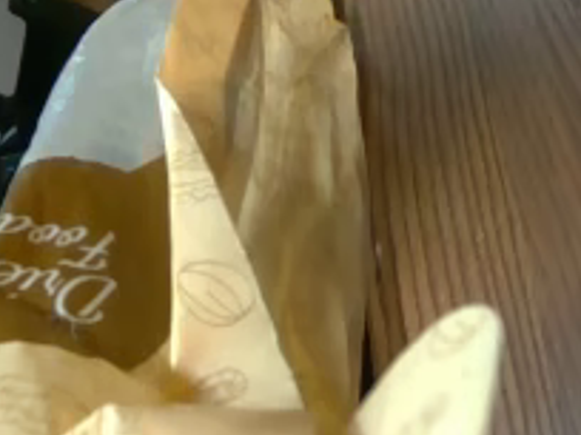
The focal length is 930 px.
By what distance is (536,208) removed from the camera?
32.9 centimetres

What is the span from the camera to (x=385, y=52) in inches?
17.38

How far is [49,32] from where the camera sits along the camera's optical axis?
0.338 metres

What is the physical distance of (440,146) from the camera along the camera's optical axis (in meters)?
0.386

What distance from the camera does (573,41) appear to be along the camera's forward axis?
33.7cm

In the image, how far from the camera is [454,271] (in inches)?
13.99

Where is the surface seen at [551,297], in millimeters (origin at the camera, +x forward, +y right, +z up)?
(313, 83, -25)

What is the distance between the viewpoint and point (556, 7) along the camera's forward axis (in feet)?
1.146

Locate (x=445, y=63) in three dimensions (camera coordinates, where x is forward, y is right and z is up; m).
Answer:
(0.398, 0.064, 0.065)

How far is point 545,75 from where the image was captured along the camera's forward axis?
345mm

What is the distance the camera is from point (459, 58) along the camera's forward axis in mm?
392
